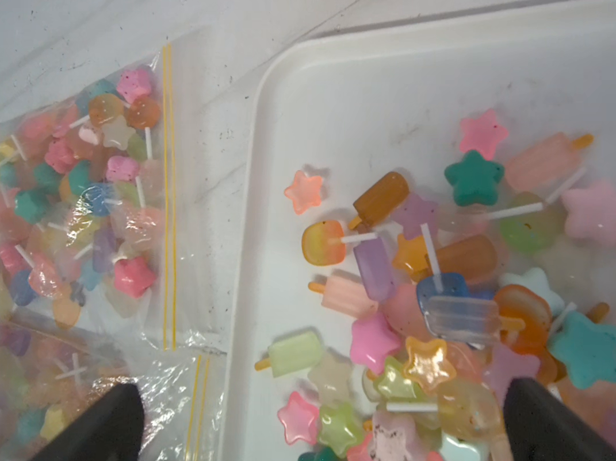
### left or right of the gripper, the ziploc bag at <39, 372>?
left

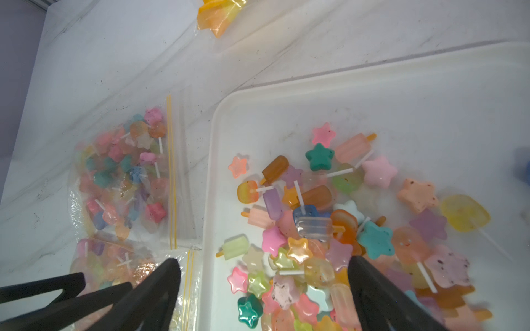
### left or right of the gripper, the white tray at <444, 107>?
right

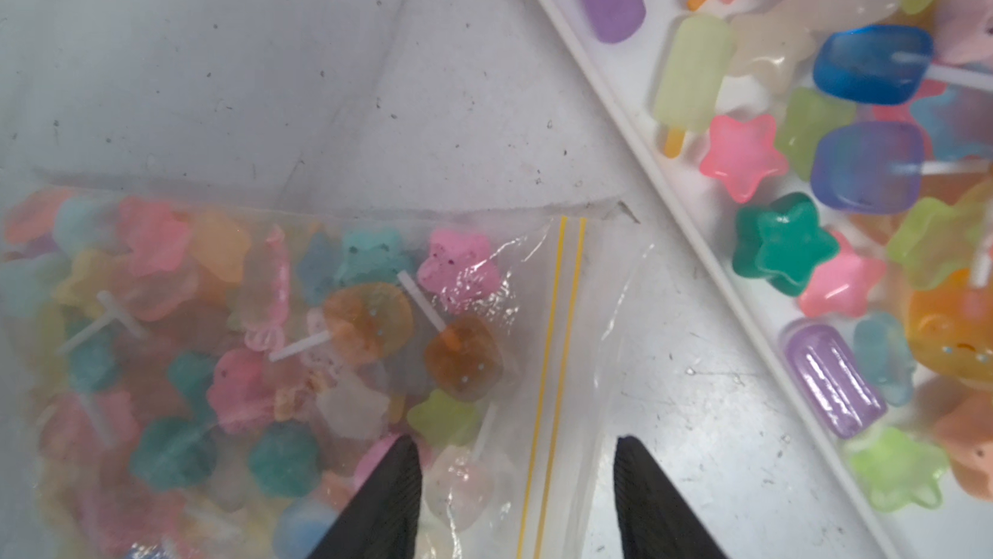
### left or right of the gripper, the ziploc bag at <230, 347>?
left

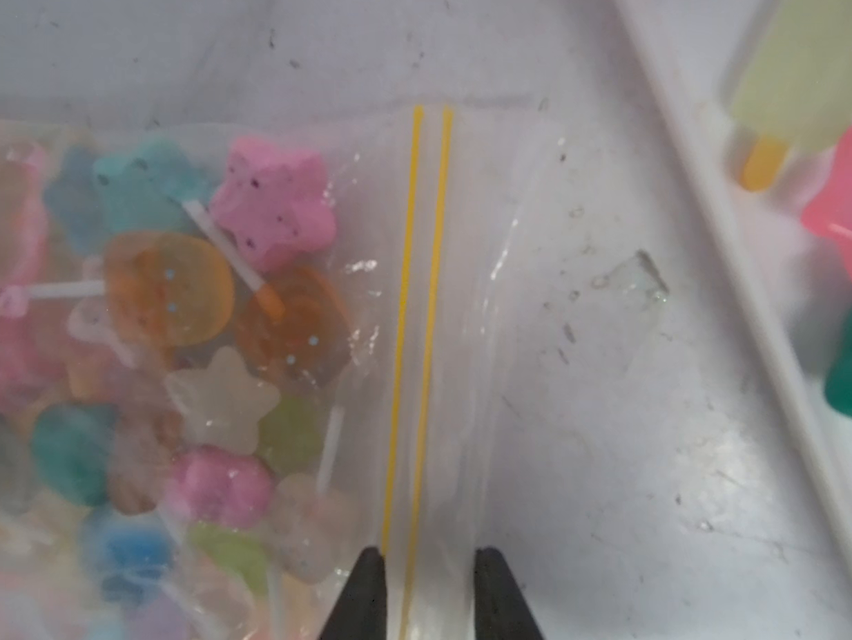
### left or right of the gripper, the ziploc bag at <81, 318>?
left

